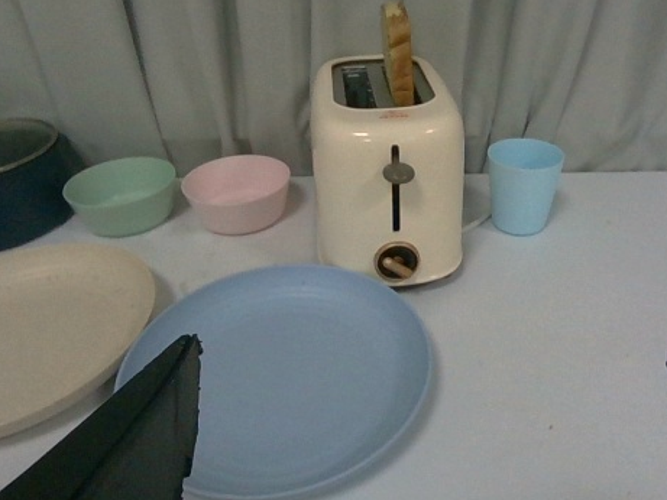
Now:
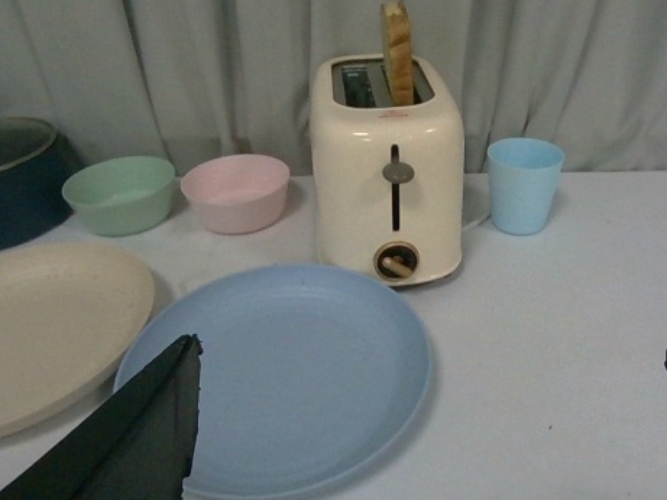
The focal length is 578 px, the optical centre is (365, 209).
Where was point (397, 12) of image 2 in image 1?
[397, 12]
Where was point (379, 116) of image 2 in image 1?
[380, 116]
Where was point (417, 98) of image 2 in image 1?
[417, 99]
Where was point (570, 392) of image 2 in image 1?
[571, 392]
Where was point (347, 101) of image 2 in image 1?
[348, 102]
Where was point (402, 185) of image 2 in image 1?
[403, 186]
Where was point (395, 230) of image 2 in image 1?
[396, 230]
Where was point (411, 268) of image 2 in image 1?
[412, 268]
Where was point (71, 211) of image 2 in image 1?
[72, 212]
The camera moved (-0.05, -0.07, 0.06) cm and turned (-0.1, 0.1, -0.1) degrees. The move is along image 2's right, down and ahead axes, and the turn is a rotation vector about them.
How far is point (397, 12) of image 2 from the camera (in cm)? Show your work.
Match in image 1: (397, 12)
Lens distortion: small
Without the rotation = (397, 12) rotated by (0.1, -0.1, 0.1) degrees = (396, 11)
Parallax in x = 396 - 397 = -1 px, too small to triangulate
Estimated depth ~ 50.0 cm
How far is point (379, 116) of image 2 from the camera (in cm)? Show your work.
Match in image 1: (380, 116)
Lens distortion: small
Without the rotation = (380, 116) rotated by (0.1, -0.1, 0.1) degrees = (379, 115)
Parallax in y = 115 - 116 = -1 px, too small to triangulate
Estimated depth ~ 46.9 cm
